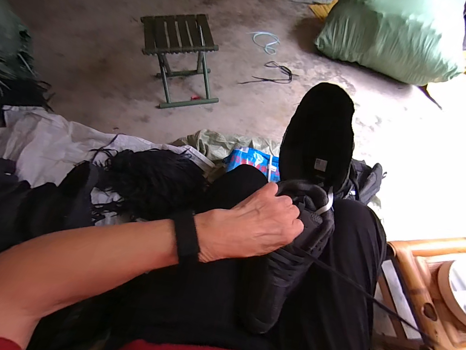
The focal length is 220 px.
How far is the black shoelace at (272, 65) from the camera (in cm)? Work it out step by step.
Edge pixels: (238, 82), (291, 82)
Real span ≈ 31.1 cm
Span in pixels = 291 − 238 = 53 px
Distance from the camera = focal length × real span ÷ span in pixels = 220 × 31.1 ÷ 53 = 129.1 cm
